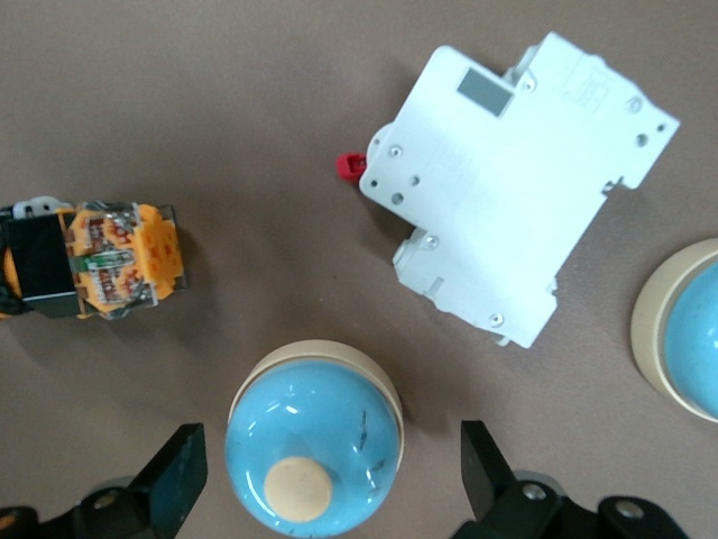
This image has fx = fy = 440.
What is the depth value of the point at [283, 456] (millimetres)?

126 mm

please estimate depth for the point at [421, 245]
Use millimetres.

121 mm

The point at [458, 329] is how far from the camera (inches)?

6.2 in

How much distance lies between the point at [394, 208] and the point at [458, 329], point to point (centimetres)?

6.1 cm

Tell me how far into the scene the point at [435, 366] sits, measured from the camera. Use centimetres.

16.1 cm

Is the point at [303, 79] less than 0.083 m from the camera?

no

